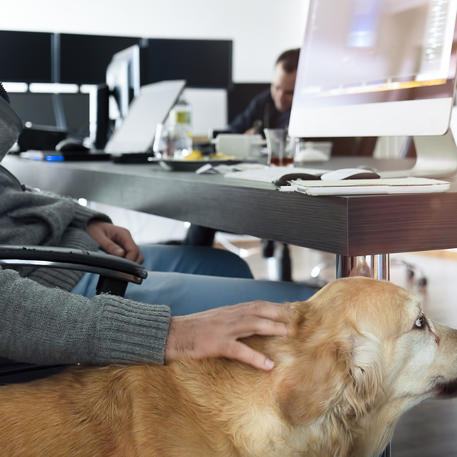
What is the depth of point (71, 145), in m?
2.424
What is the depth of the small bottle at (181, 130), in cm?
229.7
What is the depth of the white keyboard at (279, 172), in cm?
127.7
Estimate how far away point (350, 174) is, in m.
1.001
